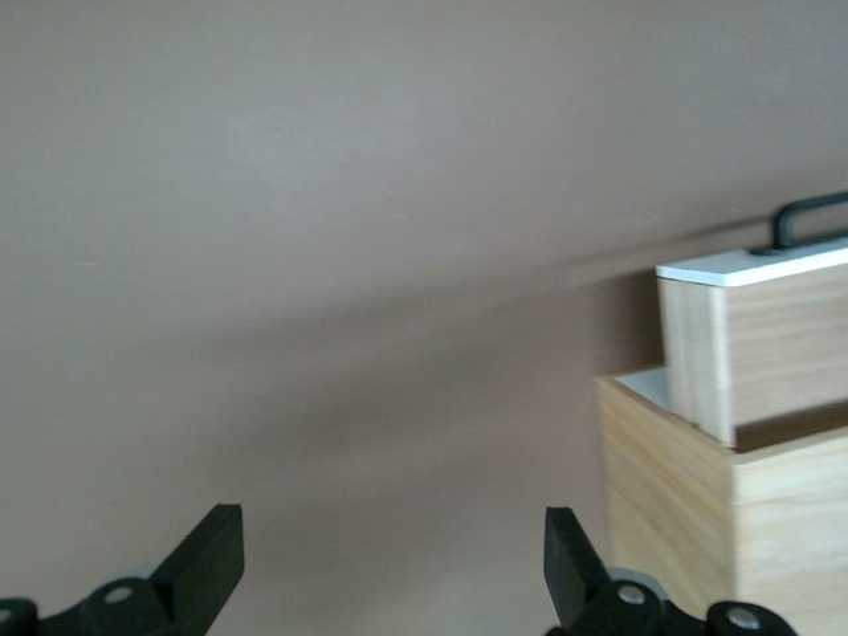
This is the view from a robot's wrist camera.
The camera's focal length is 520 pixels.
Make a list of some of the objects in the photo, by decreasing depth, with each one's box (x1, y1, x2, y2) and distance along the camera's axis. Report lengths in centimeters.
- wooden box: [657, 238, 848, 447], 41.9 cm
- wooden box: [598, 368, 848, 636], 36.7 cm

